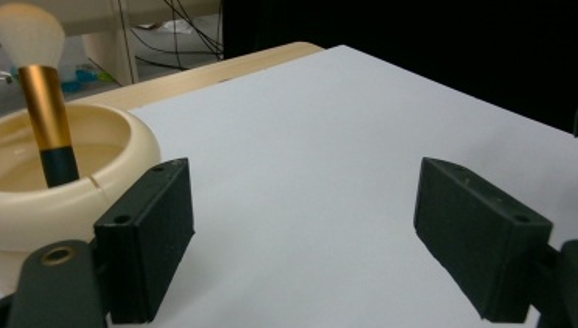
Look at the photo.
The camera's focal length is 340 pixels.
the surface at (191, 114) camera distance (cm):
38.8
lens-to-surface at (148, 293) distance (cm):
6.9
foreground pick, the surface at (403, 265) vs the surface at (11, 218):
surface at (11, 218)
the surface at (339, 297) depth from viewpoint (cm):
23.2
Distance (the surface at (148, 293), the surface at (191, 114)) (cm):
34.0
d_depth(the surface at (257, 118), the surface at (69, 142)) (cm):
21.3
